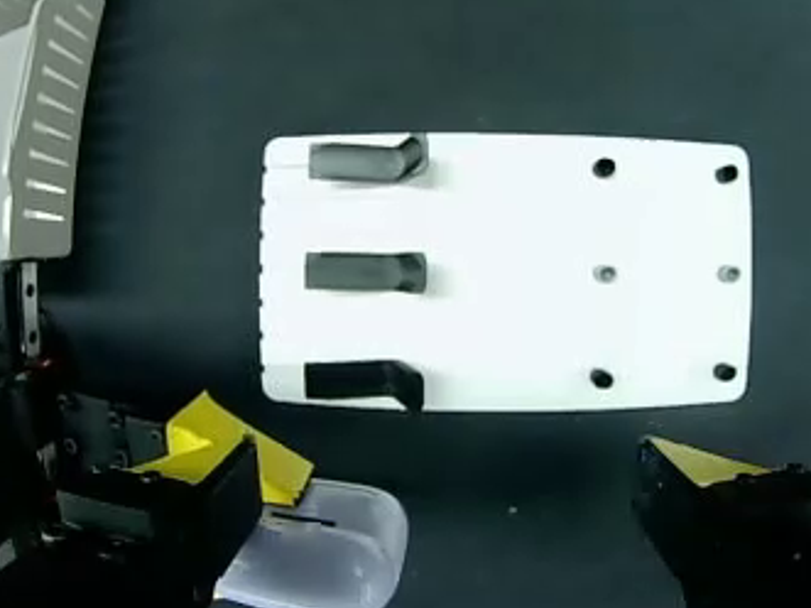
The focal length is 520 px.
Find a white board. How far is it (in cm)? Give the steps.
Location: (572, 270)
Opposite edges: (505, 136), (505, 410)
Span in pixels = 410 - 136 = 274 px
Real span: about 15.8 cm
Depth = focal length * real span / span in pixels = 520 * 15.8 / 274 = 30.0 cm
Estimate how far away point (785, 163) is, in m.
0.288
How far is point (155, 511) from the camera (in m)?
0.065
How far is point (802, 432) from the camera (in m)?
0.283
